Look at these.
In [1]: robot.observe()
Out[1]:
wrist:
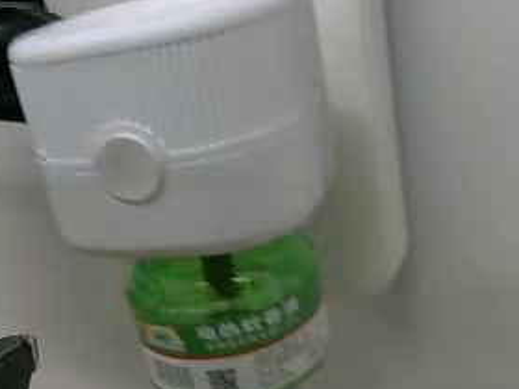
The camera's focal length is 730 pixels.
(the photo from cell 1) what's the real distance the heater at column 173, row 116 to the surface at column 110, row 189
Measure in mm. 18 millimetres
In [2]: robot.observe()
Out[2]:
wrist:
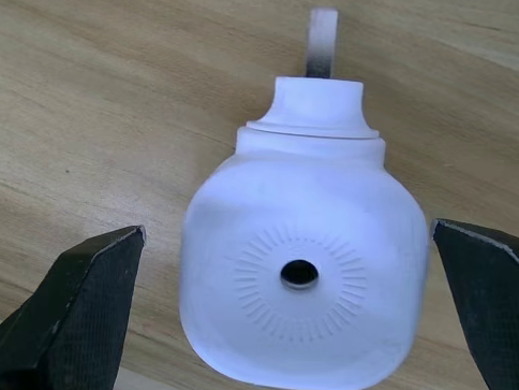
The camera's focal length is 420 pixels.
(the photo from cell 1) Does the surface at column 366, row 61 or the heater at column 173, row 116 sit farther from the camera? The surface at column 366, row 61
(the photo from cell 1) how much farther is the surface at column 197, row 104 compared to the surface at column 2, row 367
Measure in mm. 34 millimetres
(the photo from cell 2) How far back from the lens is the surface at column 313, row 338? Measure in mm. 88 millimetres
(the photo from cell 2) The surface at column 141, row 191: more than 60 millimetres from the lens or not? Yes
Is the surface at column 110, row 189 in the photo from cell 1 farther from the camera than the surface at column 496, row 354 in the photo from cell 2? Yes
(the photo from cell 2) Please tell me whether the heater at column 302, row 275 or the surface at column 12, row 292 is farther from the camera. The surface at column 12, row 292
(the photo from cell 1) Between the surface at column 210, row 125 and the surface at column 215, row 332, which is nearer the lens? The surface at column 210, row 125
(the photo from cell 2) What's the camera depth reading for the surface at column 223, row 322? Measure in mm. 90 millimetres
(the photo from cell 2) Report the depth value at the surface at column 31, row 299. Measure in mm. 66 millimetres
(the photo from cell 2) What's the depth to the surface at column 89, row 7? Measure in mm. 116 millimetres
